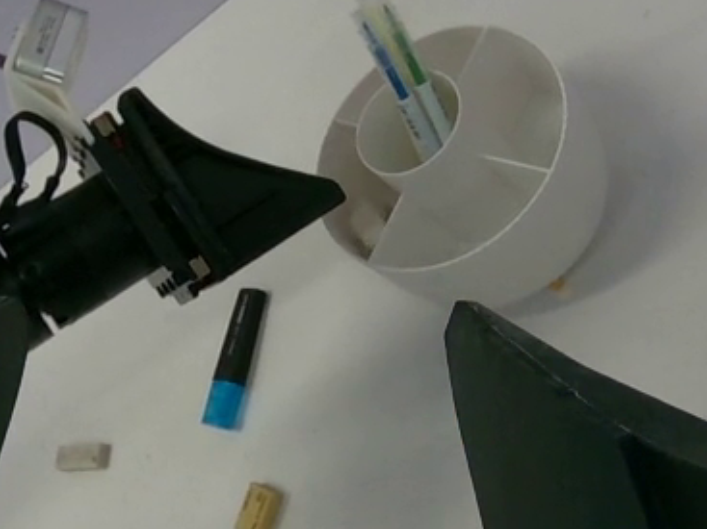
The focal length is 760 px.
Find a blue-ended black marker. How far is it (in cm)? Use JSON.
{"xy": [235, 360], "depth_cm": 54.6}
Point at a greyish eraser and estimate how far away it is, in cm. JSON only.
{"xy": [83, 456], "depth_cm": 61.7}
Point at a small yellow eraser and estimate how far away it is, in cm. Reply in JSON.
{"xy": [259, 510], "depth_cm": 48.6}
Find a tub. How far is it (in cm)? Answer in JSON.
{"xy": [467, 181], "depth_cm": 38.8}
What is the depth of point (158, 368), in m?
0.61
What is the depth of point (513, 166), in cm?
37.3
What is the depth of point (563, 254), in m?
0.39
